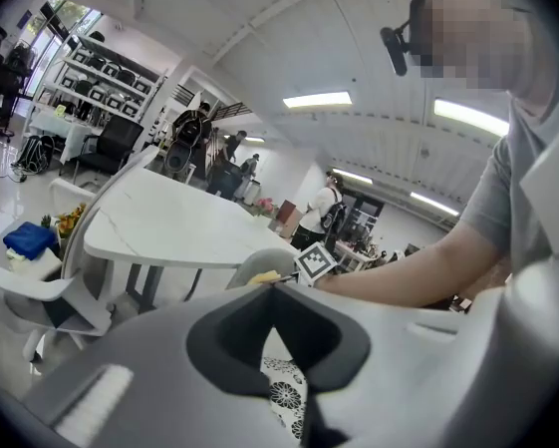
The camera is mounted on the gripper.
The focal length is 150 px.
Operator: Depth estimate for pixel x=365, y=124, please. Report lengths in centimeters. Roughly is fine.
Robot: ~198 cm
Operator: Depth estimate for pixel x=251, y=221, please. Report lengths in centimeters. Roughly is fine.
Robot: ~82 cm
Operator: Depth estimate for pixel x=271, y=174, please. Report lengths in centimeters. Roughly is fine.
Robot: ~471 cm
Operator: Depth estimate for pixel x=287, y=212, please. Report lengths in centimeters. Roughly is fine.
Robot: ~411 cm
